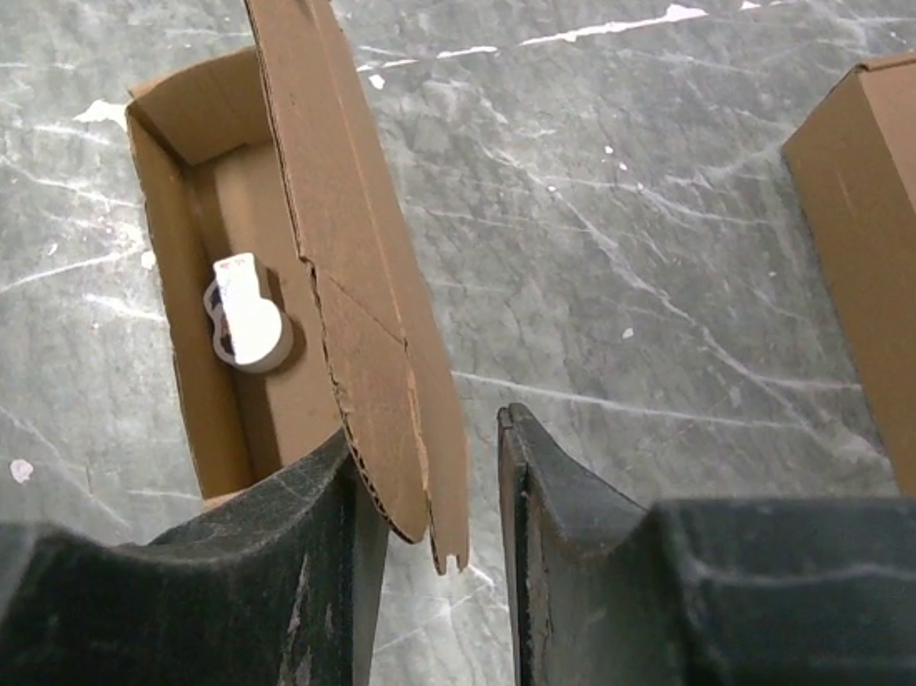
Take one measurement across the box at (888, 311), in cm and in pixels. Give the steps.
Physical span ≈ 16.3 cm
Endpoints: (888, 59), (888, 450)
Apparent span = 450 − 59 = 391 px
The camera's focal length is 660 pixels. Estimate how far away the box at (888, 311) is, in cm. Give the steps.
Distance from the camera = focal length × physical span / apparent span = 660 × 16.3 / 391 = 27.5 cm
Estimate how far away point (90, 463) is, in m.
0.28
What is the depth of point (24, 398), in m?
0.29
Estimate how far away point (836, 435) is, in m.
0.29
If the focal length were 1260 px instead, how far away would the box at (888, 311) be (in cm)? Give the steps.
Distance from the camera = focal length × physical span / apparent span = 1260 × 16.3 / 391 = 52.5 cm
